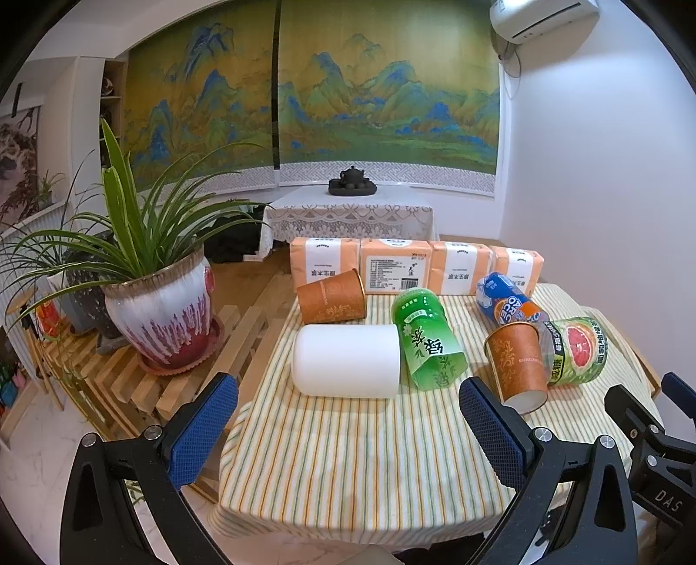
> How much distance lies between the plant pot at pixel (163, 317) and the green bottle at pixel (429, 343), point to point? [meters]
Roughly 0.288 m.
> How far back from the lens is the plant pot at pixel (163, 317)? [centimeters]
The camera is 24.7 cm from the plant pot at pixel (163, 317).
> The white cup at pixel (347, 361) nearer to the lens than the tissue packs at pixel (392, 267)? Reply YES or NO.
YES
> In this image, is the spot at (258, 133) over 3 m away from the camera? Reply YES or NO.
NO
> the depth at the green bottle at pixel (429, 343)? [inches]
Its depth is about 10.1 in.
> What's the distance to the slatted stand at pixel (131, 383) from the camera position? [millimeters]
Its depth is about 282 mm.
